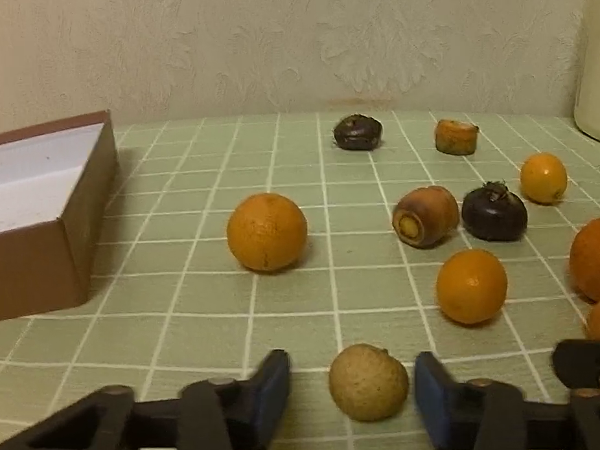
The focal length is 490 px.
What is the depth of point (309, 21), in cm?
45.8
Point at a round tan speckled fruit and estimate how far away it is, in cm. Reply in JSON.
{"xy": [368, 381], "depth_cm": 14.9}
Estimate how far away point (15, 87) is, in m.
0.44
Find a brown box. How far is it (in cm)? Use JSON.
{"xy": [8, 253], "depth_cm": 17.9}
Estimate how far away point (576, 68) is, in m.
0.51
